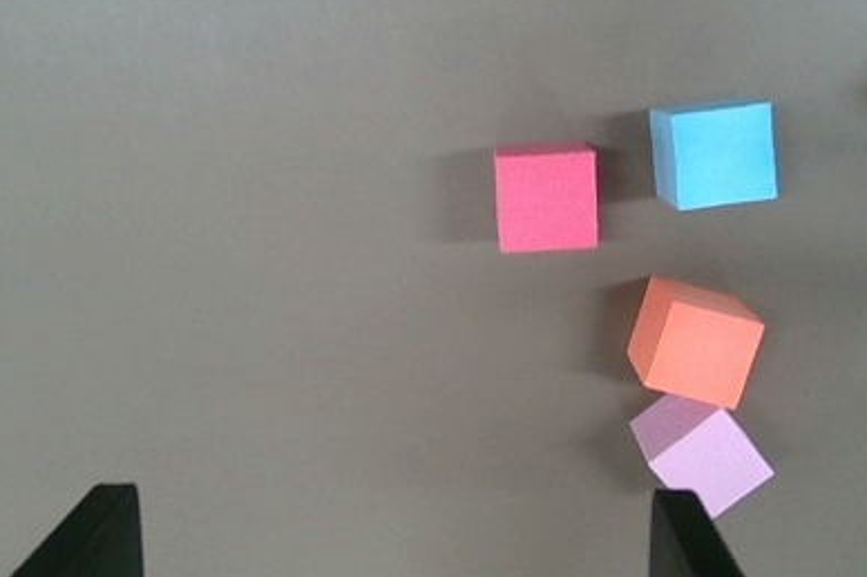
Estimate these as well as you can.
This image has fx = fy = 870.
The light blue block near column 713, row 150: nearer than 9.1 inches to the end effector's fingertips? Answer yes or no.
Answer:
no
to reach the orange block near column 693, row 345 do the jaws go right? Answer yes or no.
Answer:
yes
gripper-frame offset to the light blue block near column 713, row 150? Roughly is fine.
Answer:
The gripper should go 17 centimetres to the right, 7 centimetres up and 37 centimetres forward.
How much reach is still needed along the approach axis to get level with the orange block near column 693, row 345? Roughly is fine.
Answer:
Estimated 38 centimetres.
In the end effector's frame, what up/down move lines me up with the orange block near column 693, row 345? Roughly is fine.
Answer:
The up/down offset of the orange block near column 693, row 345 from the tool axis, in the gripper's frame, is 6 centimetres down.
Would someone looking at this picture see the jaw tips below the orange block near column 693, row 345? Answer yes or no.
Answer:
Yes.
